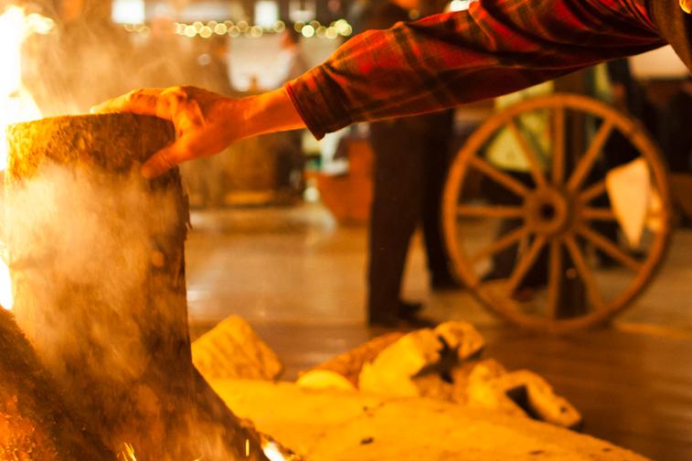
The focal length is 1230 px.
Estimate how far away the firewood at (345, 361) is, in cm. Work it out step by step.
Endpoints: (299, 385), (404, 335)
Physical size ≈ 30.1 cm
Apparent size = √((404 - 299)² + (385 - 335)²) = 116 px
Distance from the camera = focal length × physical size / apparent size = 1230 × 30.1 / 116 = 319.2 cm
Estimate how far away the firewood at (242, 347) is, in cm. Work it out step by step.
Endpoints: (192, 360), (280, 360)
Physical size ≈ 23.2 cm
Apparent size = 280 - 192 = 88 px
Distance from the camera = focal length × physical size / apparent size = 1230 × 23.2 / 88 = 324.3 cm
